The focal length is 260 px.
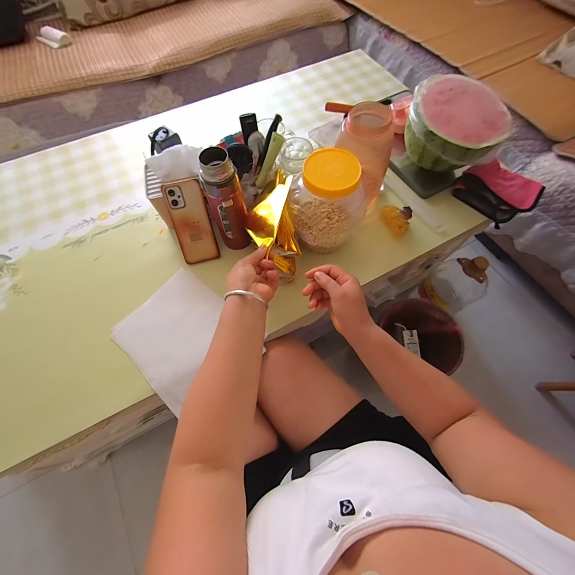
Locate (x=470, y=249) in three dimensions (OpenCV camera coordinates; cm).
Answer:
(83.0, -17.3, 119.4)

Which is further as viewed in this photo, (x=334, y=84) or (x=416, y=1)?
(x=416, y=1)

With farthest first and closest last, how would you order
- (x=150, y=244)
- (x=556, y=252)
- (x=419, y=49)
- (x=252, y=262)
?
1. (x=419, y=49)
2. (x=556, y=252)
3. (x=150, y=244)
4. (x=252, y=262)

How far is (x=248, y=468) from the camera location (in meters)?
0.466

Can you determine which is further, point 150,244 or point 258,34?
point 258,34

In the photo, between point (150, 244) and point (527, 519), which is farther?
point (150, 244)

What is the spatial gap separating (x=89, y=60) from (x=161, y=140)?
88.4cm

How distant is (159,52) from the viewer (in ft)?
3.463

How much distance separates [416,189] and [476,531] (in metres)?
0.645

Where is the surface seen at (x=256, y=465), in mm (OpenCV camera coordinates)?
(-56, 321, 476)

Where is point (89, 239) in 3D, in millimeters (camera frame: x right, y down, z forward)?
(-463, -111, 616)

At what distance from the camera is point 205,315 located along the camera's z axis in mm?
544

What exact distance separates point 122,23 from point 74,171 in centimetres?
101.6

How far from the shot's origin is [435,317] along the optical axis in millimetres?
770

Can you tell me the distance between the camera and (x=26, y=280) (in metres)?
0.578

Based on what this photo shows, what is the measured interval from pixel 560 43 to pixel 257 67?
3.676 ft

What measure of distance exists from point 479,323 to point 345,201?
3.354 feet

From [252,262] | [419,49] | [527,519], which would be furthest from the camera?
[419,49]

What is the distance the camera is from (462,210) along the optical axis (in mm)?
608

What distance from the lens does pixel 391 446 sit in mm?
349

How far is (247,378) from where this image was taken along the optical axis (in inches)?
13.77

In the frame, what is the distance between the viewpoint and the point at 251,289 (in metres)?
0.388

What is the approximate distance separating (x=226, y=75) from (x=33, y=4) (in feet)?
3.211
